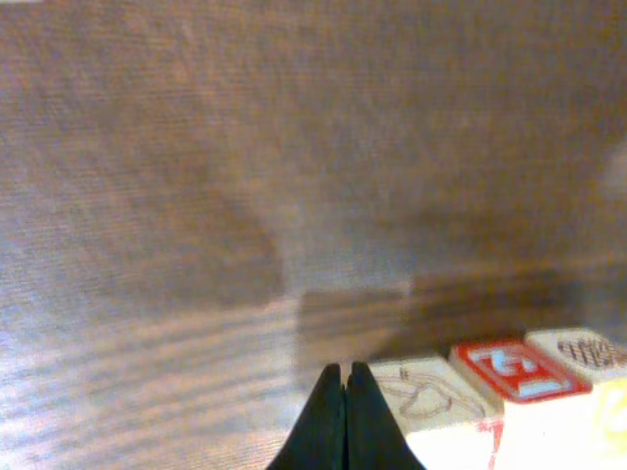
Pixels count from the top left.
<question>Depth estimate for the end block at <434, 400>, please.
(1) 5.2 cm
(2) 7.6 cm
(3) 11.2 cm</question>
<answer>(3)</answer>
<question>How far does the camera sit from the surface at <98, 360>?
(1) 4.3 cm
(2) 10.6 cm
(3) 2.8 cm
(4) 6.8 cm</question>
<answer>(2)</answer>
<question>Which is closer to where the photo was taken from, the surface at <591, 286> or the surface at <584, 407>?
(1) the surface at <584, 407>
(2) the surface at <591, 286></question>
<answer>(1)</answer>
<question>Estimate how far the end block at <434, 400> lies from the surface at <584, 407> in the physical scene.
(1) 15.9 cm
(2) 4.4 cm
(3) 8.4 cm</question>
<answer>(2)</answer>
